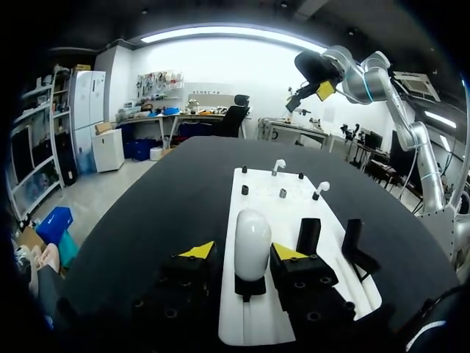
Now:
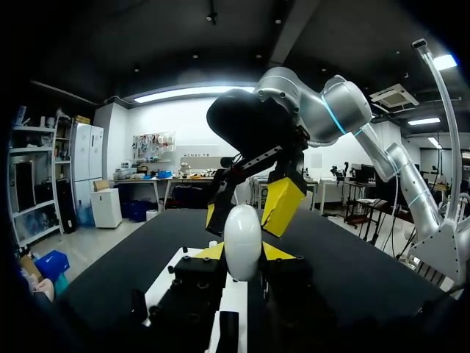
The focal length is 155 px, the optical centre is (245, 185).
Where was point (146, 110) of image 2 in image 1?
[153, 49]
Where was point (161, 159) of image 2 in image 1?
[168, 96]
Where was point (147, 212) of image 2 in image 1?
[151, 149]
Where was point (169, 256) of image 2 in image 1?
[225, 177]
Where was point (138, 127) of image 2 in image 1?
[143, 66]
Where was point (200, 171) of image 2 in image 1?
[209, 108]
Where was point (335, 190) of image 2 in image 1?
[342, 148]
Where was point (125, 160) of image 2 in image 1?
[129, 100]
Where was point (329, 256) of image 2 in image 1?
[369, 194]
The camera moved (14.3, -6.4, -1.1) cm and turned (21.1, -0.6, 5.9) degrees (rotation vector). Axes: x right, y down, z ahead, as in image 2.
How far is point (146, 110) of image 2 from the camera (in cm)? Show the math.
Match in image 1: (153, 49)
Lens distortion: too large to triangulate
Depth by eye ≈ 281.1 cm
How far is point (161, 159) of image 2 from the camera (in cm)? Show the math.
Match in image 1: (168, 96)
Lens distortion: too large to triangulate
Depth by eye ≈ 292.8 cm
